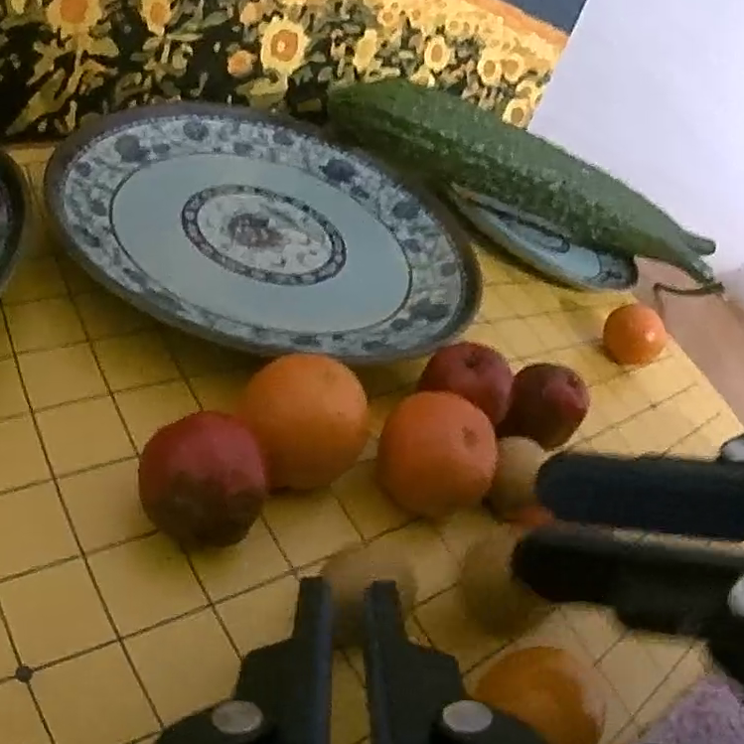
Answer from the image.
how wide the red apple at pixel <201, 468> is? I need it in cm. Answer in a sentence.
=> Edge to edge, the red apple at pixel <201, 468> spans 2.9 cm.
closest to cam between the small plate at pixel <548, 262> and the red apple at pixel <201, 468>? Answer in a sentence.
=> From the camera's viewpoint, the closer of the small plate at pixel <548, 262> and the red apple at pixel <201, 468> is the red apple.
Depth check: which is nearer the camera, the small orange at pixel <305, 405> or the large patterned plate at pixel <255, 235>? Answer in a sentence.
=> Checking the small orange at pixel <305, 405> against the large patterned plate at pixel <255, 235>, the one with less depth is the small orange.
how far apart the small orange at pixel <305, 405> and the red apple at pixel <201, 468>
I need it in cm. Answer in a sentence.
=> The actual distance between the small orange at pixel <305, 405> and the red apple at pixel <201, 468> is close to 3.3 cm.
